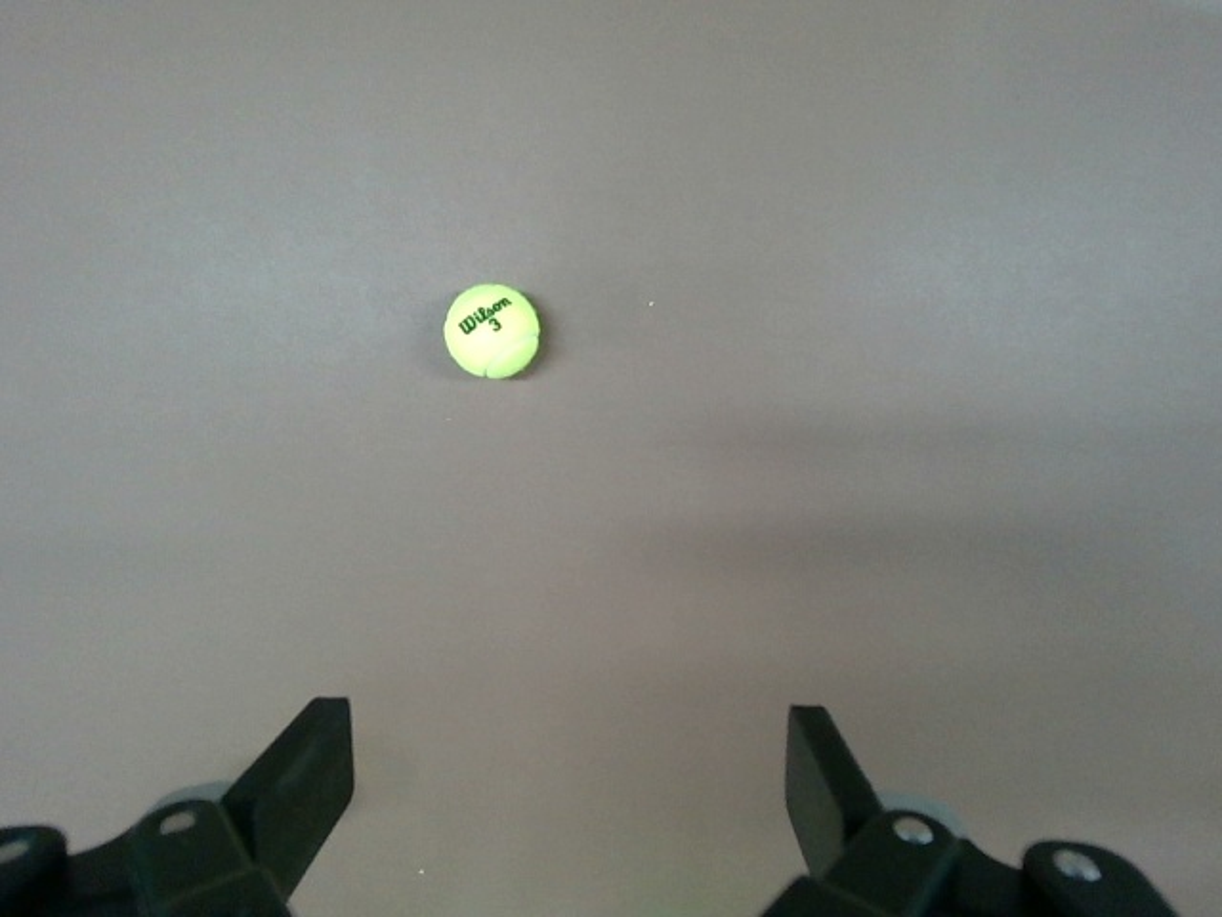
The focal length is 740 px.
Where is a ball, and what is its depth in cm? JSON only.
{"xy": [493, 333], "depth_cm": 52.2}
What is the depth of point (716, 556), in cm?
61.8
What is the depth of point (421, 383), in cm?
58.6
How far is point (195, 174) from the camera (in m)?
0.555
